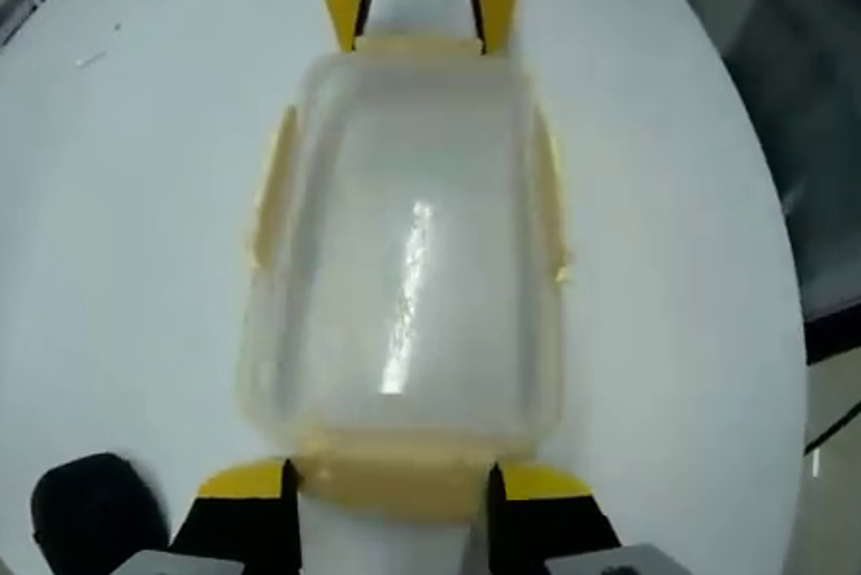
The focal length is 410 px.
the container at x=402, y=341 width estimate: 136 mm
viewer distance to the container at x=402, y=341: 165 mm
